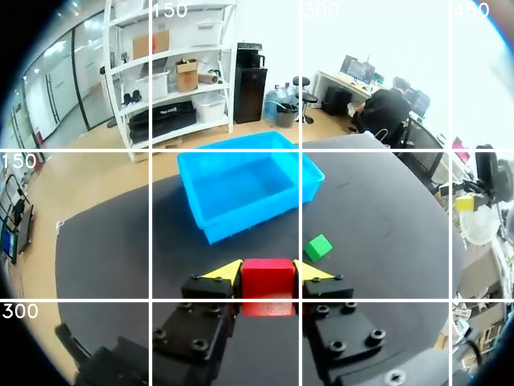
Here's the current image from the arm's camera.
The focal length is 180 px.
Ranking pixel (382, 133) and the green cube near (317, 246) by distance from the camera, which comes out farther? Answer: pixel (382, 133)
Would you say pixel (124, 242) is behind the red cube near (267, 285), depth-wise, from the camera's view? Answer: yes
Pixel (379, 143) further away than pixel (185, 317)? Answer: yes
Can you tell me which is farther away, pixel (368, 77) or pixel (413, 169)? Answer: pixel (368, 77)
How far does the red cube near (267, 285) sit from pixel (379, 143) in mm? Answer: 769 mm
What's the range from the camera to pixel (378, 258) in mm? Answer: 264 mm
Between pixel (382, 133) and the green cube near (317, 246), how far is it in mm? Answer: 1761 mm
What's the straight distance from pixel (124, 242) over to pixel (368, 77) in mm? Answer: 2991 mm
